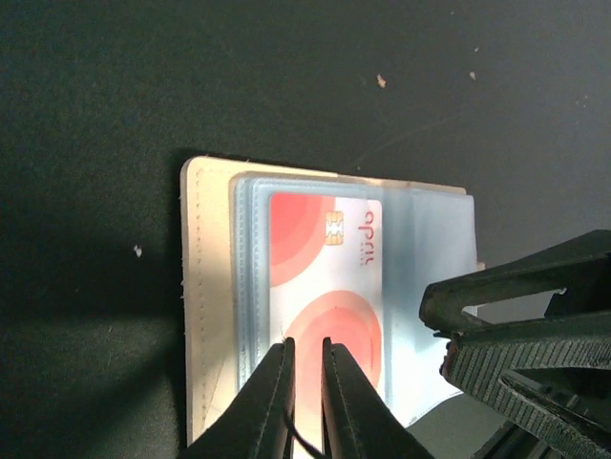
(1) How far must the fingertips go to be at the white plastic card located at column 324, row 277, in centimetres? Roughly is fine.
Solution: The fingertips are 3 cm from the white plastic card located at column 324, row 277.
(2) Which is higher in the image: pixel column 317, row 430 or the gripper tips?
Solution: In the image, the gripper tips appear higher than pixel column 317, row 430.
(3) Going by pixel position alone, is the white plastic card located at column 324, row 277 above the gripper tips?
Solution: Yes.
